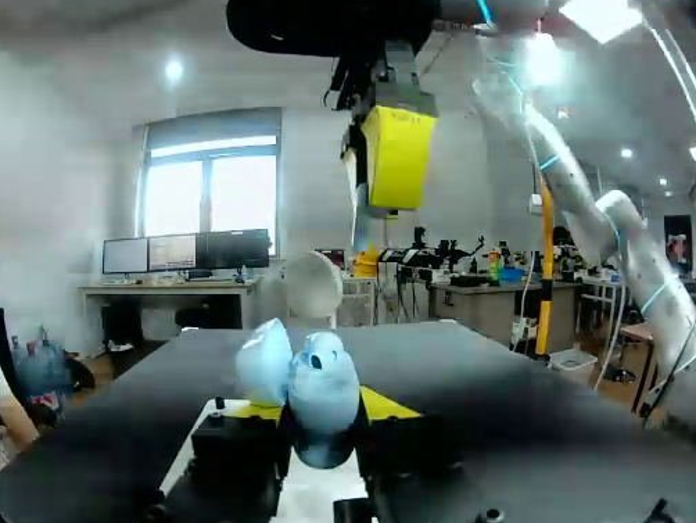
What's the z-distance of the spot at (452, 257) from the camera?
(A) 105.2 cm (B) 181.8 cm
(B)
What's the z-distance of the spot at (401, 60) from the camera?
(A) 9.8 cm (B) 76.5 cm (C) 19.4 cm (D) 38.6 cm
(A)
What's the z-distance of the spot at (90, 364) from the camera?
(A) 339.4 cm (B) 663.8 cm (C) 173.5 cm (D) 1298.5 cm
(C)
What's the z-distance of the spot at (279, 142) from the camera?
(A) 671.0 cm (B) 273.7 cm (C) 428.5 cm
(B)
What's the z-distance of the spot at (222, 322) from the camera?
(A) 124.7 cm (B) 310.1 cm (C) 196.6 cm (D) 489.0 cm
(C)
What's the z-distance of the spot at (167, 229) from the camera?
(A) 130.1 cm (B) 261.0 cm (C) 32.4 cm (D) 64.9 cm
(B)
